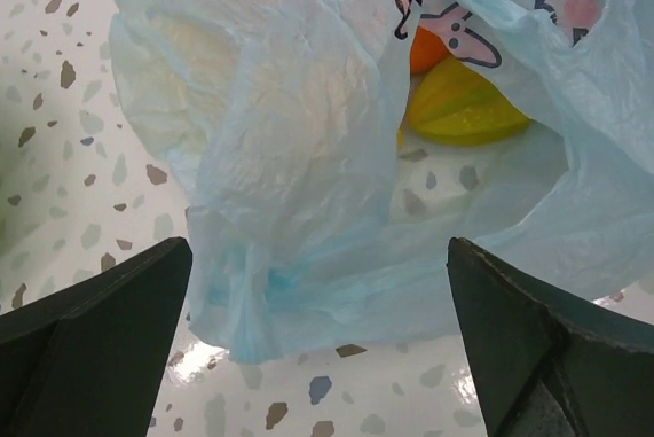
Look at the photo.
Nudging the orange fruit at (430, 49) sideways with fingers on its left side in the camera's view: away from the gripper or toward the gripper?
away from the gripper
Would telling the robot to swing its gripper rightward in the camera frame send it toward it or away from it, with respect to the yellow fruit at (455, 109)?
toward it
